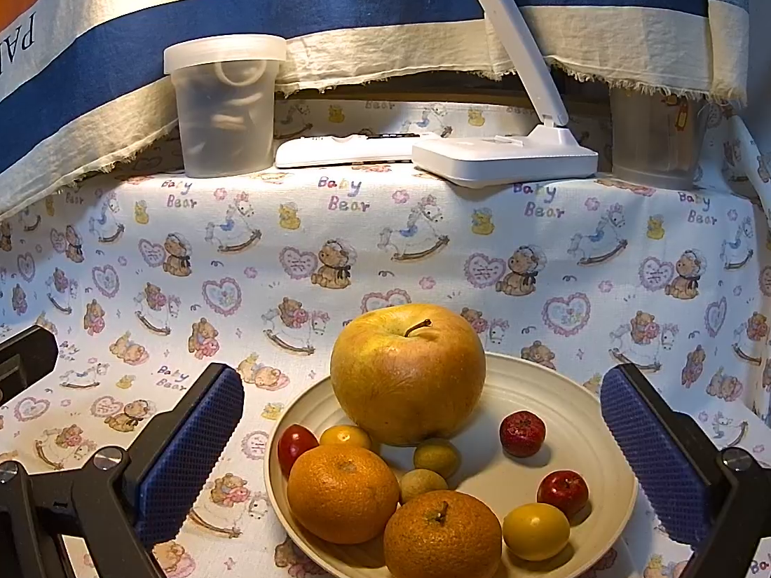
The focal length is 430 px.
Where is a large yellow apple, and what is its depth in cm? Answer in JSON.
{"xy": [408, 373], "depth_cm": 20.2}
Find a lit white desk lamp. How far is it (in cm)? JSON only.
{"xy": [505, 158], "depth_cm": 26.9}
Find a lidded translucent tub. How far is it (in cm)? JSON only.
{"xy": [224, 106], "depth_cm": 28.8}
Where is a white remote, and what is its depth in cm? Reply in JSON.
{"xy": [347, 151], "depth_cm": 33.3}
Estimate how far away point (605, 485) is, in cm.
18.8
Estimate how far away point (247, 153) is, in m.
0.310
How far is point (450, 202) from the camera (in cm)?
28.7
